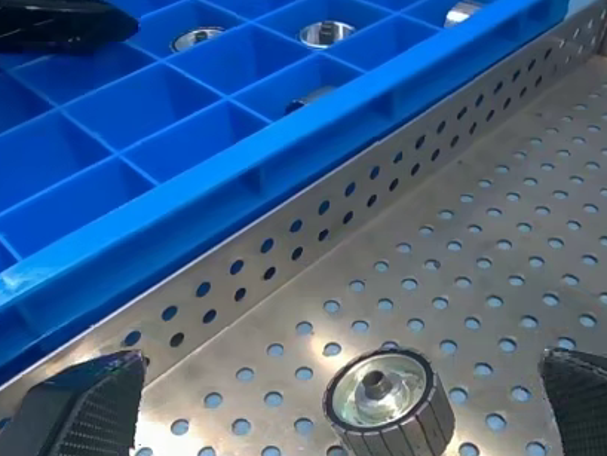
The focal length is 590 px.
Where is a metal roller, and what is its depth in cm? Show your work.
Position in the image: (388, 407)
Edge pixels: (341, 440), (440, 386)
Size in pixels = sqrt((440 - 341)^2 + (440 - 386)^2) = 113 px
Actual size: about 3.4 cm
Depth = focal length * actual size / size in pixels = 590 * 3.4 / 113 = 17.8 cm
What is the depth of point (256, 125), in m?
0.27
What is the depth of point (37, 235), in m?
0.24
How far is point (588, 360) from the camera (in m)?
0.09
